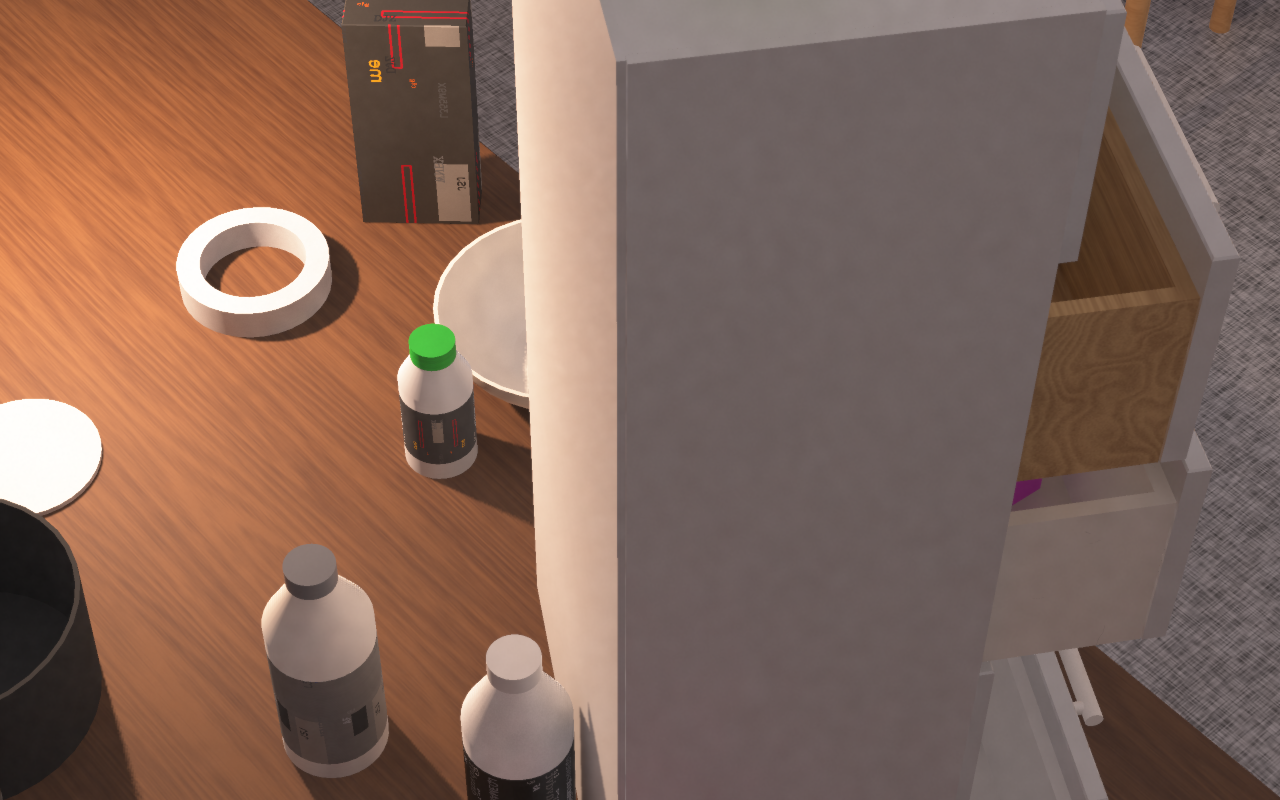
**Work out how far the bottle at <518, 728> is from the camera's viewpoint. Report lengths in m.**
roughly 1.28m

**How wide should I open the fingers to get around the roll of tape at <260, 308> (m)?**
roughly 0.11m

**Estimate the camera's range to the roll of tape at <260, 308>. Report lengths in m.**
roughly 1.66m

